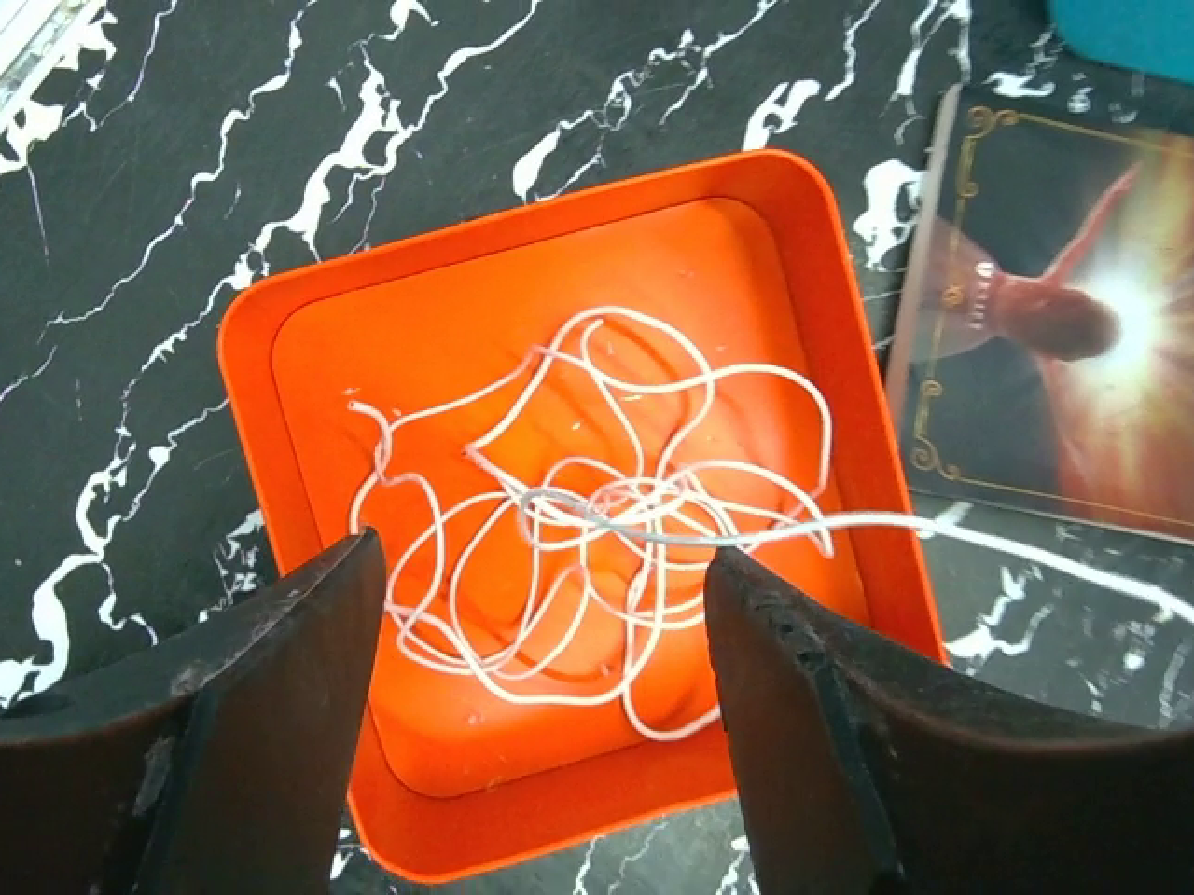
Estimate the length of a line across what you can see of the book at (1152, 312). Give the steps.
True span ≈ 14.2 cm
Opposite edges: (1111, 523), (1187, 137)
Span in pixels = √((1187 - 1111)² + (523 - 137)²) = 393 px
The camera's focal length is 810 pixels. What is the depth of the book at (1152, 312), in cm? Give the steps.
Depth = focal length × true span / span in pixels = 810 × 14.2 / 393 = 29.3 cm
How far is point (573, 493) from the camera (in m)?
0.28
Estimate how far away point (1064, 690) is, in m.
0.30
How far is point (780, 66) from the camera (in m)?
0.29
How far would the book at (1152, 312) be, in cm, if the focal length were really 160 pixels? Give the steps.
Depth = focal length × true span / span in pixels = 160 × 14.2 / 393 = 5.8 cm
